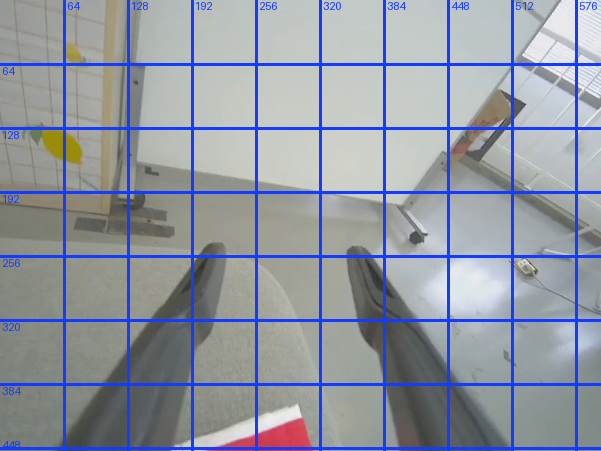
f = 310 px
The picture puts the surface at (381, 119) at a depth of 1106 mm.
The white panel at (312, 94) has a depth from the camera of 964 mm.
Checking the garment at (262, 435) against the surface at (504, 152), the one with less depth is the garment at (262, 435).
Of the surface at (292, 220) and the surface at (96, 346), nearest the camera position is the surface at (96, 346).
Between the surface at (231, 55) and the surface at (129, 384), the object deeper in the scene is the surface at (231, 55).
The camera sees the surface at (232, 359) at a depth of 314 mm.
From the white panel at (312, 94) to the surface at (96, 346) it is 901 mm.
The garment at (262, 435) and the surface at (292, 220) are 921 mm apart.
